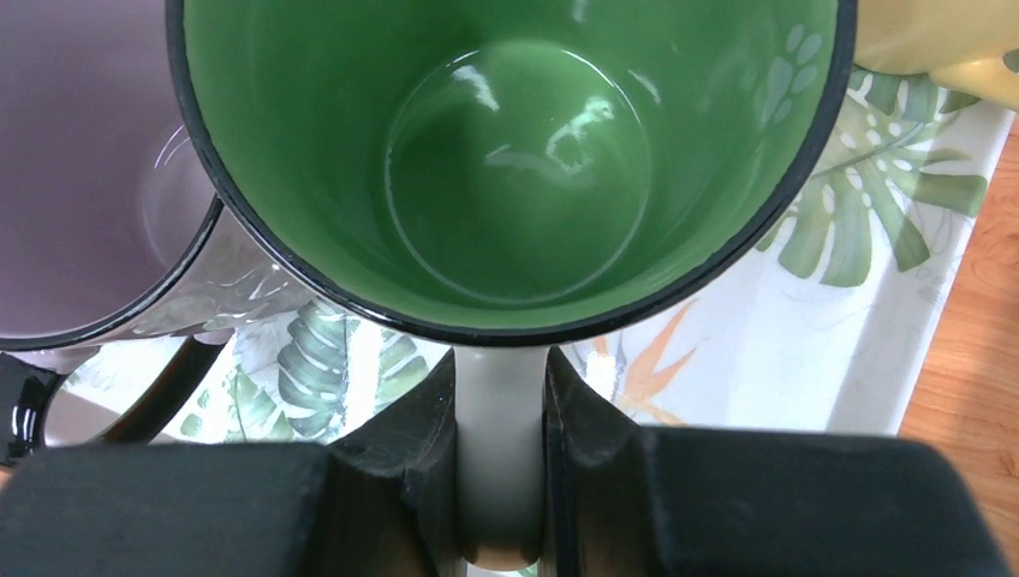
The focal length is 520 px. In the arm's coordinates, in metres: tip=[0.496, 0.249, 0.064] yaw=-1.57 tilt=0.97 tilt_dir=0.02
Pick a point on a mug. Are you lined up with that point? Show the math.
Mug: pixel (504, 165)
Spot straight below the gripper: (492, 344)
Offset right in the picture: about 0.007 m
Offset up in the picture: about 0.050 m
Picture right, in the arm's axes = (cos(yaw), sin(yaw)) = (cos(-1.57), sin(-1.57)) = (0.001, -1.000)
Picture up, in the arm's axes = (-sin(yaw), cos(yaw)) = (1.000, 0.001)
Move = offset right * picture right + offset up * picture up = 0.007 * (0.001, -1.000) + 0.050 * (1.000, 0.001) = (0.050, -0.007) m
New position = tip + move = (0.496, 0.249) + (0.050, -0.007) = (0.546, 0.242) m
Distance to move = sqrt(0.050^2 + (-0.007)^2) = 0.050 m
Lined up (within 0.02 m)? 0.050 >= 0.02, so no
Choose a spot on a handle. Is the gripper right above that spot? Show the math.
Handle: pixel (30, 384)
Spot straight below the gripper: (492, 344)
Offset right in the picture: about -0.095 m
Offset up in the picture: about -0.006 m
Picture right, in the arm's axes = (cos(yaw), sin(yaw)) = (cos(-1.57), sin(-1.57)) = (0.001, -1.000)
Picture up, in the arm's axes = (-sin(yaw), cos(yaw)) = (1.000, 0.001)
Move = offset right * picture right + offset up * picture up = -0.095 * (0.001, -1.000) + (-0.006) * (1.000, 0.001) = (-0.006, 0.095) m
New position = tip + move = (0.496, 0.249) + (-0.006, 0.095) = (0.490, 0.344) m
Distance to move = sqrt((-0.006)^2 + 0.095^2) = 0.095 m
Lined up (within 0.02 m)? 0.095 >= 0.02, so no
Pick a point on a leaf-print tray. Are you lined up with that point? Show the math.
Leaf-print tray: pixel (791, 351)
Spot straight below the gripper: (492, 344)
Offset right in the picture: about 0.106 m
Offset up in the picture: about -0.003 m
Picture right, in the arm's axes = (cos(yaw), sin(yaw)) = (cos(-1.57), sin(-1.57)) = (0.001, -1.000)
Picture up, in the arm's axes = (-sin(yaw), cos(yaw)) = (1.000, 0.001)
Move = offset right * picture right + offset up * picture up = 0.106 * (0.001, -1.000) + (-0.003) * (1.000, 0.001) = (-0.003, -0.106) m
New position = tip + move = (0.496, 0.249) + (-0.003, -0.106) = (0.493, 0.143) m
Distance to move = sqrt((-0.003)^2 + (-0.106)^2) = 0.106 m
Lined up (within 0.02 m)? 0.106 >= 0.02, so no
